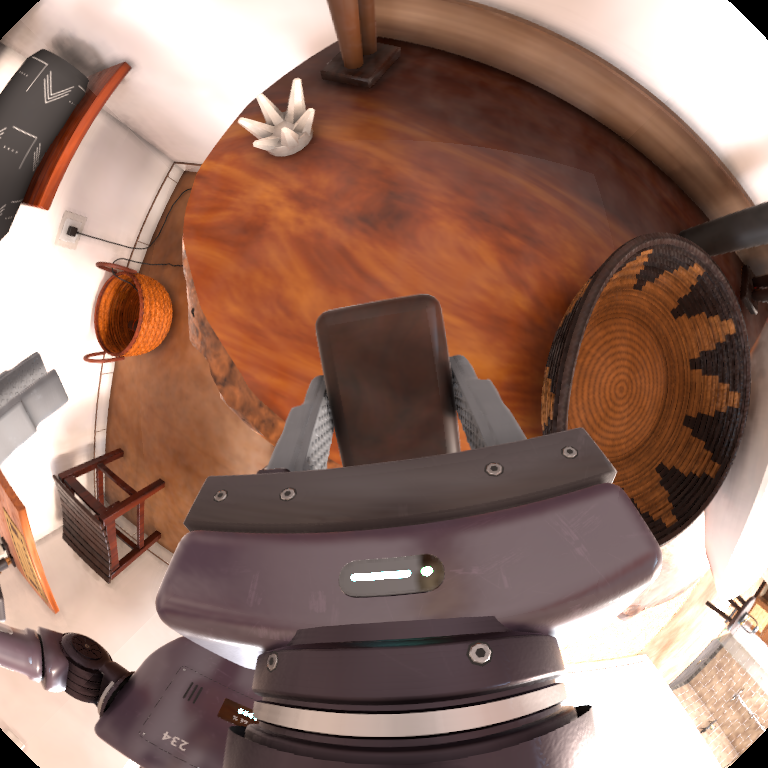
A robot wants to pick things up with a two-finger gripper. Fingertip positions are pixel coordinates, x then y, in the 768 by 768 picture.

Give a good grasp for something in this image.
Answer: [[250, 143], [318, 101]]

